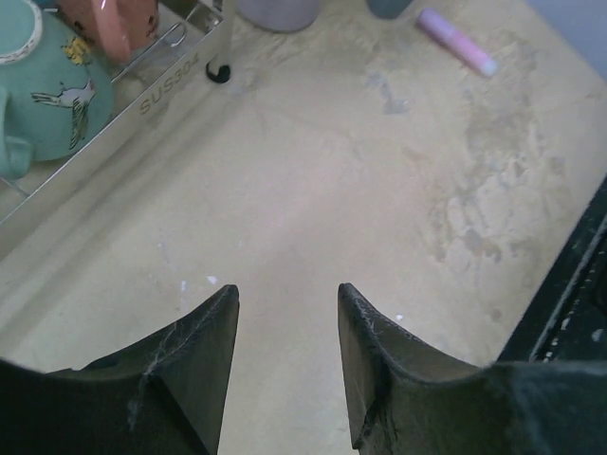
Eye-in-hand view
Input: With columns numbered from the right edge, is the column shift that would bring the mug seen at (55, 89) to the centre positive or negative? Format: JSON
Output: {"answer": "negative"}
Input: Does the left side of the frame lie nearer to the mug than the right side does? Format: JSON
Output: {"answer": "yes"}
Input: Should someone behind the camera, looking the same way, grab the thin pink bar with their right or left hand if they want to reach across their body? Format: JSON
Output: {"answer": "left"}
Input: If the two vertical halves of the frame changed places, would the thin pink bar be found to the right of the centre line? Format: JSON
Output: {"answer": "no"}
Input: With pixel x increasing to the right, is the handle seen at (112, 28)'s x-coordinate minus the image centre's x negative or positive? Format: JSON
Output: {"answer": "negative"}
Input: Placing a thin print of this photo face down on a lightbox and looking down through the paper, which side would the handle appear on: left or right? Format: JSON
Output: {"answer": "right"}
